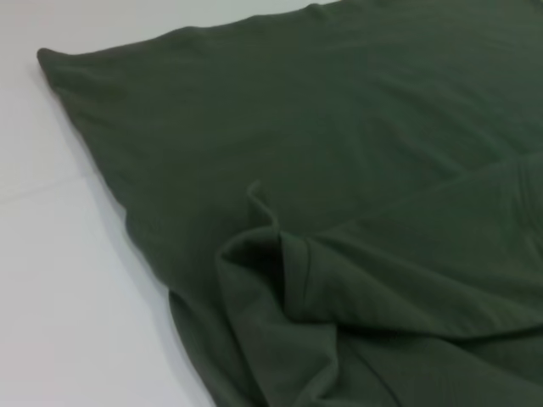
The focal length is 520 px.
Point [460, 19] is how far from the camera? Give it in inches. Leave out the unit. 20.5
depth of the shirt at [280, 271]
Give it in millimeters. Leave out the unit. 264
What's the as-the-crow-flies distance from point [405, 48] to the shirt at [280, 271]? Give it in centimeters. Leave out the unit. 29.3
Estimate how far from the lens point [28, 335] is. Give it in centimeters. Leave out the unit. 24.1
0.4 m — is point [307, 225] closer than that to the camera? yep
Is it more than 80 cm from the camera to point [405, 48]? nope
